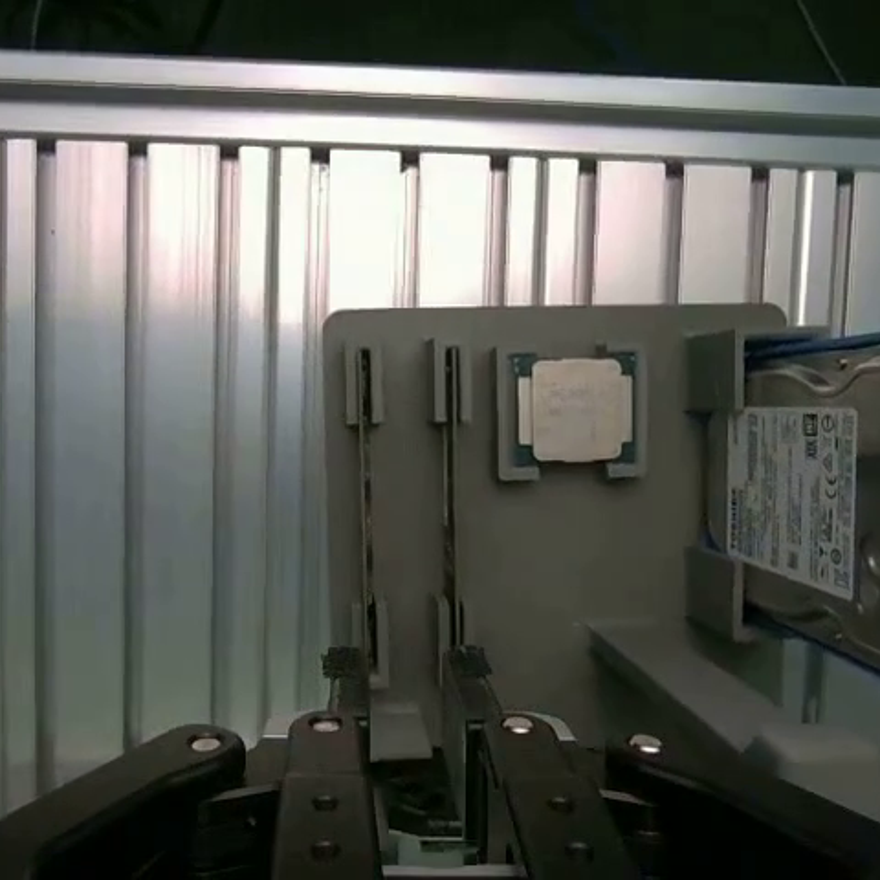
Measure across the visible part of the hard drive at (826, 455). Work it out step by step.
Physical span ≈ 10.4 cm
Edge pixels: (826, 340), (826, 644)
Span in pixels = 644 − 340 = 304 px
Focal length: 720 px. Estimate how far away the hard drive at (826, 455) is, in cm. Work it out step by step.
Depth = focal length × physical span / span in pixels = 720 × 10.4 / 304 = 24.6 cm
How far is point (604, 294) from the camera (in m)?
0.319
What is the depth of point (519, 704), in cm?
31.8
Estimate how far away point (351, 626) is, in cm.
30.5
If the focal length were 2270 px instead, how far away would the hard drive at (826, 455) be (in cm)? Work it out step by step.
Depth = focal length × physical span / span in pixels = 2270 × 10.4 / 304 = 77.7 cm
